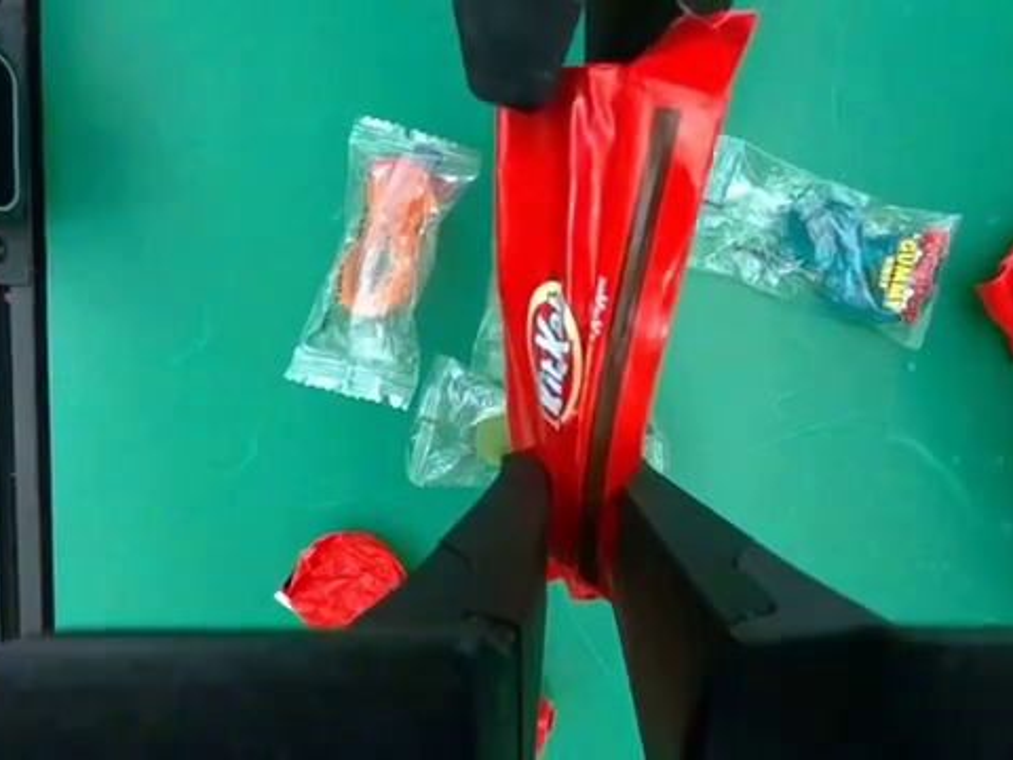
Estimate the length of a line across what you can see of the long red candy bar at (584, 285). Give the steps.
True size: about 2.6 cm
Edges: (497, 263), (673, 308)
Apparent size = sqrt((673 - 497)^2 + (308 - 263)^2) = 182 px
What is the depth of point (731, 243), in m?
0.197
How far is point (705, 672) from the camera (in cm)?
6.6
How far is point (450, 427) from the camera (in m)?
0.194
